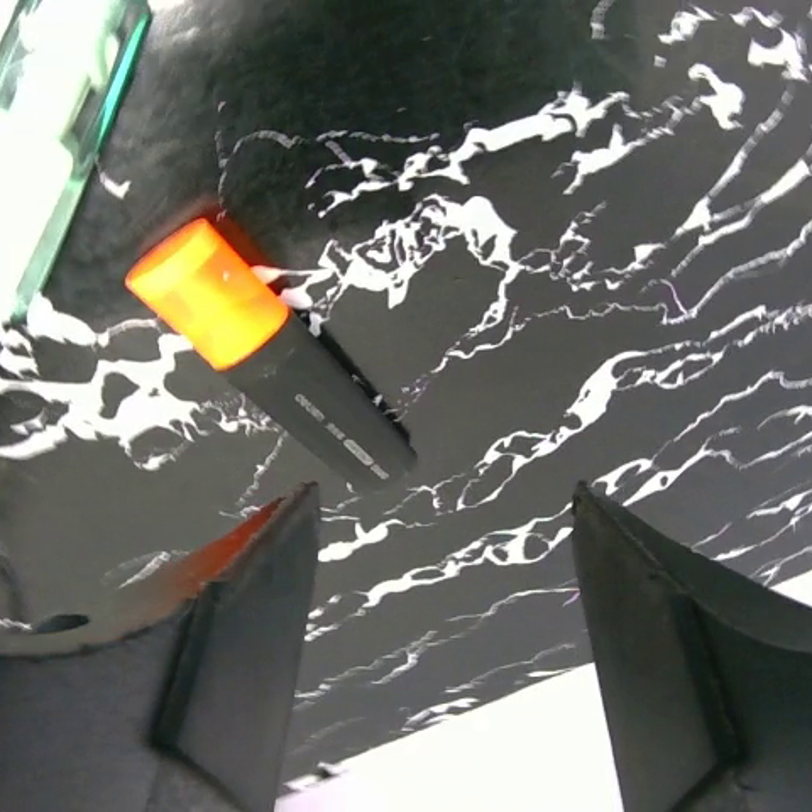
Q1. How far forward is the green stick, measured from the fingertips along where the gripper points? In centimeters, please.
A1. 5.5 centimeters.

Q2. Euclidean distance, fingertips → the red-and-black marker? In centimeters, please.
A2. 6.8 centimeters.

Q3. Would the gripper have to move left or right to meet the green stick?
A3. Left.

